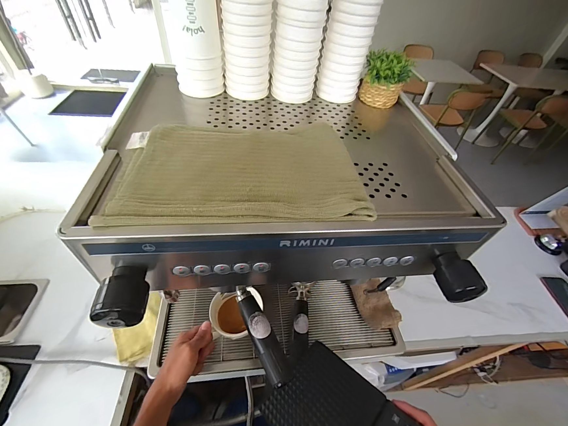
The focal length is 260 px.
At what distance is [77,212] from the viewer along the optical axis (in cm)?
28.1

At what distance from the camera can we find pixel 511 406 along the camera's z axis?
122.3 cm

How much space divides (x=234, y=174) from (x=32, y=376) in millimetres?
633

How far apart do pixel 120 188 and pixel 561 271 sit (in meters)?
1.213

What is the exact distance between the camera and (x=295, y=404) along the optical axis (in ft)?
1.242

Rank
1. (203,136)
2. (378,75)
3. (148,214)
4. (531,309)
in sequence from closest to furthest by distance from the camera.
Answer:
(148,214), (203,136), (378,75), (531,309)

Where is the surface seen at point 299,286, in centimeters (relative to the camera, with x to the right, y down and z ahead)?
(3.4, 15.8, 56.6)

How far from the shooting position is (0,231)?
74.5 cm

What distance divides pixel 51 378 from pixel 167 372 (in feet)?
1.196

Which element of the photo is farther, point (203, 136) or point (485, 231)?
point (203, 136)

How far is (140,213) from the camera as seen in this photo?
10.89 inches

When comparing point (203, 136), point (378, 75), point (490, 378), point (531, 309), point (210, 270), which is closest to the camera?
point (210, 270)

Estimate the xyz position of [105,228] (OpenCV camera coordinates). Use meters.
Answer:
(-0.184, 0.016, 0.270)

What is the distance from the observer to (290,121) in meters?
0.475

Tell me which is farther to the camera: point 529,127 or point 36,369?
point 529,127

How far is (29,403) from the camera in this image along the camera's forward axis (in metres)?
0.519

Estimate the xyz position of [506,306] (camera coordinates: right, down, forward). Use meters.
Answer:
(0.637, 0.269, 0.750)

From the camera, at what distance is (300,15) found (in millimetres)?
440

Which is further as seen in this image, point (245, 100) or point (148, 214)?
point (245, 100)

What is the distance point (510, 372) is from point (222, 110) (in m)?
1.722

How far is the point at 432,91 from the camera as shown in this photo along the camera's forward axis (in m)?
2.259

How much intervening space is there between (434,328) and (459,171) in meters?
0.541

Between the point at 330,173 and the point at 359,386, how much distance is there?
31.4 cm
